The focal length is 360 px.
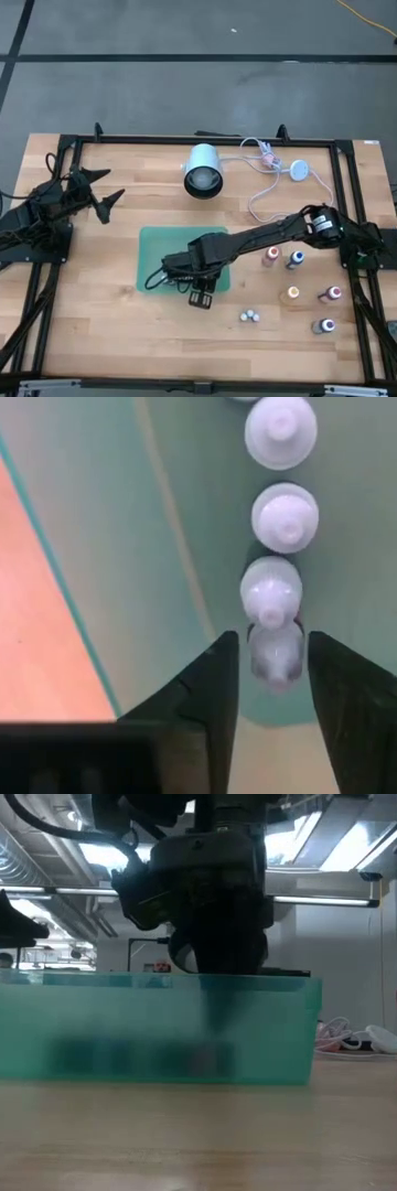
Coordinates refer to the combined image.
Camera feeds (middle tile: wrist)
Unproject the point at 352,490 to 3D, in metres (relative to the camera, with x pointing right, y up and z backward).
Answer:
(0.052, 0.036, -0.116)

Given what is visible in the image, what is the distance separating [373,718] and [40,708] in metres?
0.157

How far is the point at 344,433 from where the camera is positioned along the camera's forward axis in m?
0.110

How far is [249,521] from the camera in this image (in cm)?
12.6

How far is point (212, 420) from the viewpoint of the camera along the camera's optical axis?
0.384 feet

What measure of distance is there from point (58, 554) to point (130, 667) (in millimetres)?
54

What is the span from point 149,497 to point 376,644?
10.2 centimetres

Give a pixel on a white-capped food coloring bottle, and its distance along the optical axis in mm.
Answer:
(274, 652), 103 mm

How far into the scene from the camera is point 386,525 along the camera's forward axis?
117mm

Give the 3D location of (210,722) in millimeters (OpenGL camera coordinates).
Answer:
(2, -21, -60)

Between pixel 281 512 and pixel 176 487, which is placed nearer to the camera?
pixel 281 512

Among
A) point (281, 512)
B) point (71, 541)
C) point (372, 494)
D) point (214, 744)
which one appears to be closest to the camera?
point (214, 744)

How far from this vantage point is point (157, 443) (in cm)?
12.3

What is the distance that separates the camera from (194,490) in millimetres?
126

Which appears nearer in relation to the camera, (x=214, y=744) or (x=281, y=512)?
(x=214, y=744)

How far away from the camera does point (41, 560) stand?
5.79 inches

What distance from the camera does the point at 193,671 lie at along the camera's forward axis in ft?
0.256

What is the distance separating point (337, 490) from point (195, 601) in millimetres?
66
